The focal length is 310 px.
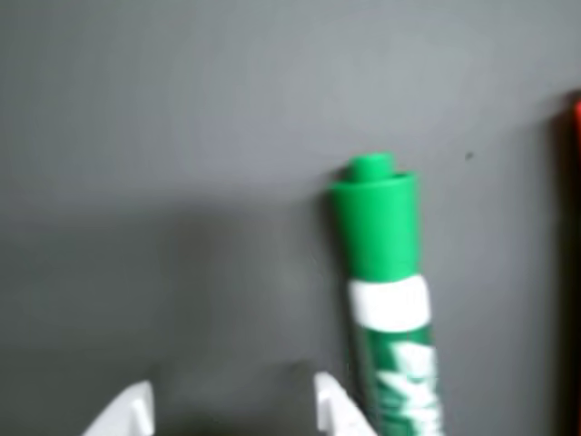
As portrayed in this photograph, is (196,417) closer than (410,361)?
No

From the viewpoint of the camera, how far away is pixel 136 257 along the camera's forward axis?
106 mm

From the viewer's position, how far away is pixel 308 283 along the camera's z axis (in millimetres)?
103

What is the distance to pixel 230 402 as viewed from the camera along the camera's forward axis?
11.5 cm

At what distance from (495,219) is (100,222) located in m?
0.124

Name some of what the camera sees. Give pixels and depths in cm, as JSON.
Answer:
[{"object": "green marker", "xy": [384, 300], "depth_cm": 8.3}]

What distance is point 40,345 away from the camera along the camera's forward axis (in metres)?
0.117

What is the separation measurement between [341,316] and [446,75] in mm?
78

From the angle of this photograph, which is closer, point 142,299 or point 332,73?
point 332,73

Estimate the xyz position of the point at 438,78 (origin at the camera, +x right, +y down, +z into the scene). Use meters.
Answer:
(0.041, -0.040, 0.087)

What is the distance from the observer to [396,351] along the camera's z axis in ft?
0.278

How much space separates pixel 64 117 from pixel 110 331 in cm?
7.4

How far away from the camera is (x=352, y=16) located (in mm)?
85

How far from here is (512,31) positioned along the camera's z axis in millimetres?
83

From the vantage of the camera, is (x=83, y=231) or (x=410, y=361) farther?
(x=83, y=231)

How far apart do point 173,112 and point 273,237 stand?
0.048m

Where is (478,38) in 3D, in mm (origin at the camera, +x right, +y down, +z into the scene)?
(51, -49, 84)

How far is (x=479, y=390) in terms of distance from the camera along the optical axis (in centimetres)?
10.4
